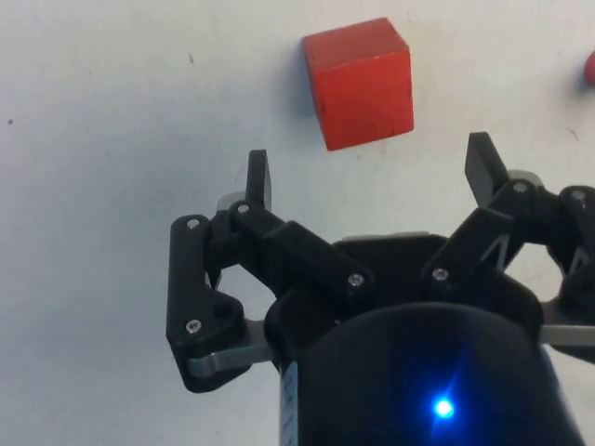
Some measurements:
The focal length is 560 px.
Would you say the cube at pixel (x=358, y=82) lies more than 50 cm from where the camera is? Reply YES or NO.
NO
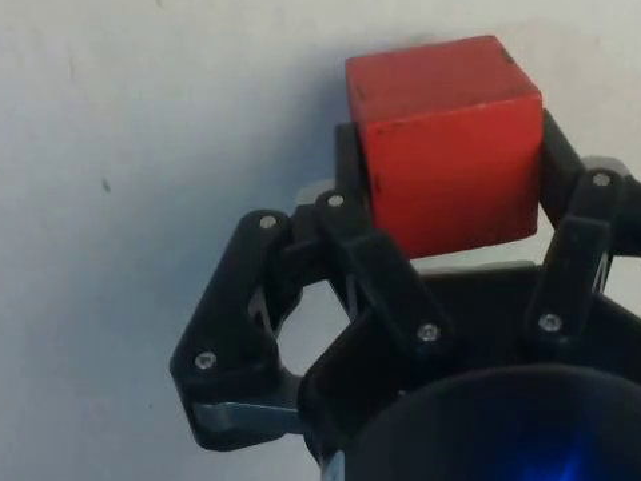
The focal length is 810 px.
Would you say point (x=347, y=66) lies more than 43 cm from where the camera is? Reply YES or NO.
NO
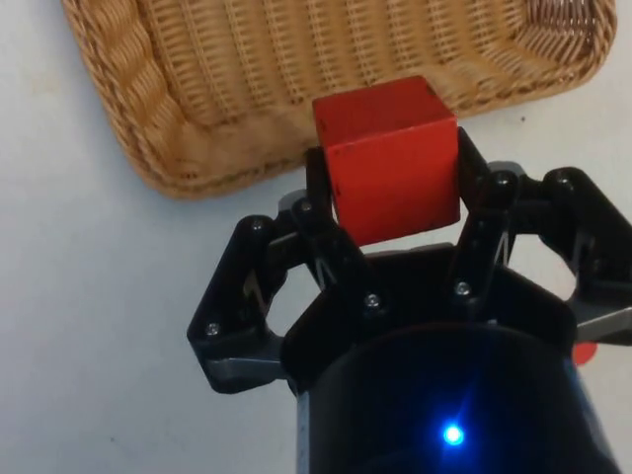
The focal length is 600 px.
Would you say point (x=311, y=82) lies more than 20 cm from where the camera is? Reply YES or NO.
YES
